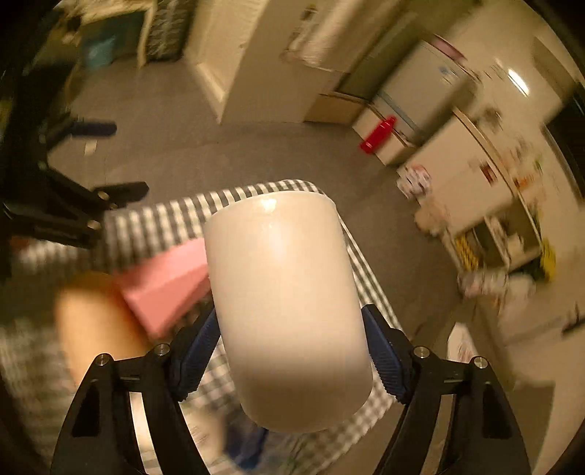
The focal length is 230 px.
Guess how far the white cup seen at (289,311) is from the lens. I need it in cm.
8.0

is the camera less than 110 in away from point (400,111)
Yes.

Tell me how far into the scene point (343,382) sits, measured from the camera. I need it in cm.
7.6

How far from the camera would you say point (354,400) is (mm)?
76

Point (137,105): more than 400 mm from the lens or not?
Yes.

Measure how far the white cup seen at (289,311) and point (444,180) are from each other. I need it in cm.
178.9

